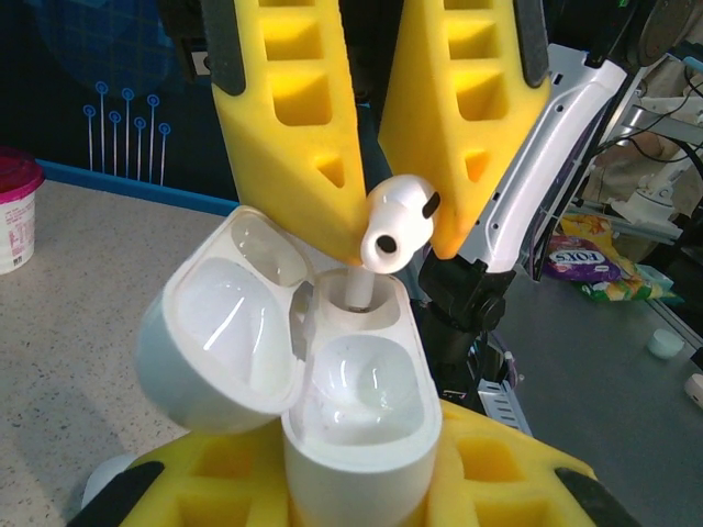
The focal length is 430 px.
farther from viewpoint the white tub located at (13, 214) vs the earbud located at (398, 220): white tub
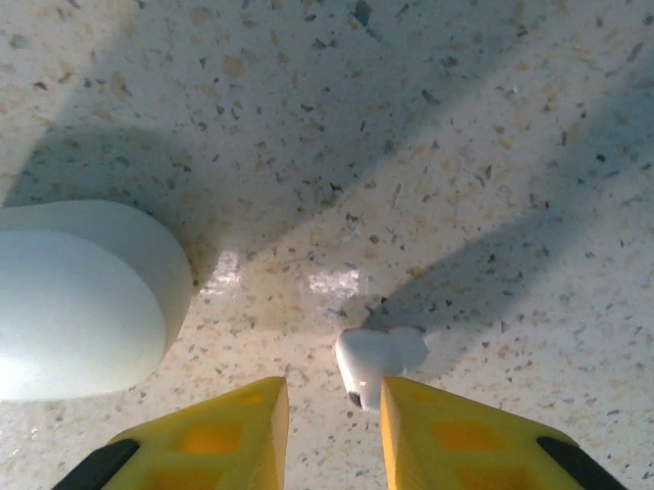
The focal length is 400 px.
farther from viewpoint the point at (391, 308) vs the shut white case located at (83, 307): point at (391, 308)
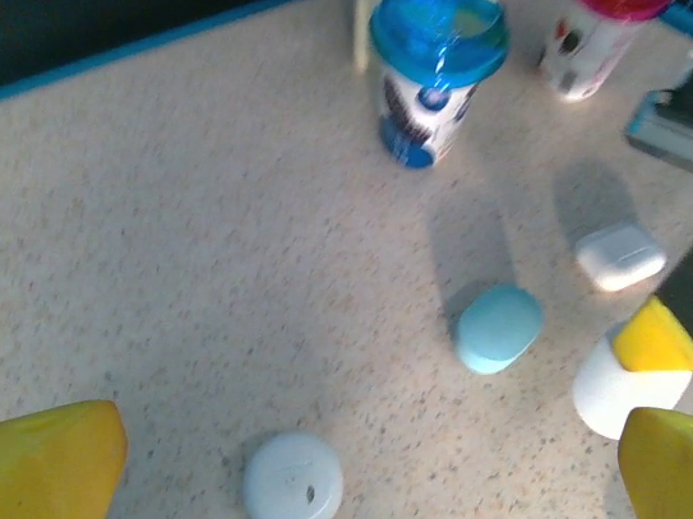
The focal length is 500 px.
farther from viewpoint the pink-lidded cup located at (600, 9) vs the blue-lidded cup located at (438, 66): pink-lidded cup
